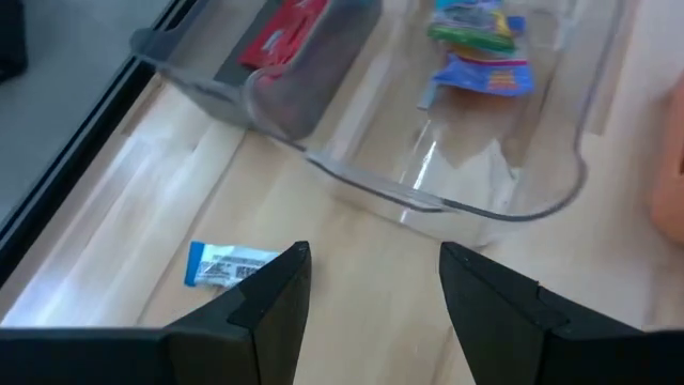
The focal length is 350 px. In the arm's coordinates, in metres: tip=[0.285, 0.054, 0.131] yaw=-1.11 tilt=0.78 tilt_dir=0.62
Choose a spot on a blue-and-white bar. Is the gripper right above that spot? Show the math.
Blue-and-white bar: at (231, 265)
Where the gripper would land: (392, 306)
Offset right in the picture ≈ -0.114 m
Offset up in the picture ≈ 0.029 m
Picture right, in the arm's axes = (cos(yaw), sin(yaw)) = (cos(-1.11), sin(-1.11)) = (0.445, -0.896)
Picture up, in the arm's axes = (-sin(yaw), cos(yaw)) = (0.896, 0.445)
Move = offset right × picture right + offset up × picture up = -0.114 × (0.445, -0.896) + 0.029 × (0.896, 0.445) = (-0.025, 0.115) m
Target = tip + move = (0.285, 0.054) + (-0.025, 0.115) = (0.260, 0.169) m
Distance to move = √((-0.025)² + 0.115²) = 0.118 m
Lined up (within 0.02 m)? 0.118 ≥ 0.02, so no
